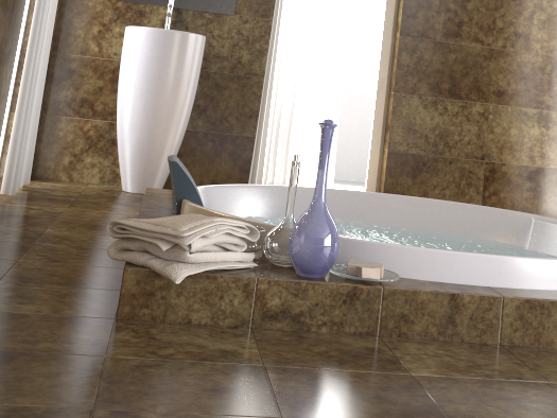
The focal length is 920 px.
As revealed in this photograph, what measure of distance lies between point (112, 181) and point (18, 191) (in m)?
0.82

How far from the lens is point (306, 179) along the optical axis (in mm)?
5714

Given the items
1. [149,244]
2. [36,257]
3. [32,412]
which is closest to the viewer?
[32,412]

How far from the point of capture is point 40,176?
5585mm

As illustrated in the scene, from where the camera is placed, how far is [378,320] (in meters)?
2.58

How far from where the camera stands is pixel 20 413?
5.85ft

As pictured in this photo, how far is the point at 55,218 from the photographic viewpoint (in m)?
4.11

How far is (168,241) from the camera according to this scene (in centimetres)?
247

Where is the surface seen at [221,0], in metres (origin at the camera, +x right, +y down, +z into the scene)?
(-0.37, -1.23, 5.56)

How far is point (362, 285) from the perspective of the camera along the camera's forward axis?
101 inches

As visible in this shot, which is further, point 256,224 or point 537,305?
point 256,224

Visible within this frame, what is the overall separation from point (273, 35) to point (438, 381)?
12.0 ft

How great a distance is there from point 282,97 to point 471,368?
3.47 meters

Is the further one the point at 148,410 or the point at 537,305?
the point at 537,305

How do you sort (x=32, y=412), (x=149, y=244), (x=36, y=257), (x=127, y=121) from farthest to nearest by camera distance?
1. (x=127, y=121)
2. (x=36, y=257)
3. (x=149, y=244)
4. (x=32, y=412)

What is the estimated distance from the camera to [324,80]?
567 centimetres

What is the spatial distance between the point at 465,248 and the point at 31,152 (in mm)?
2361

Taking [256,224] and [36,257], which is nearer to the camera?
[256,224]

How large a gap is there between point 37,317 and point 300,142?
3420mm

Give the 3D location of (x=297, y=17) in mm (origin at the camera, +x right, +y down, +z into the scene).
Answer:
(101, -1132, 5589)

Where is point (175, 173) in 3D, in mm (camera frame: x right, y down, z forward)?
(-353, -124, 3307)

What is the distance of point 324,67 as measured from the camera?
5.67 metres

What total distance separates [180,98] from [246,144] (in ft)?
2.04
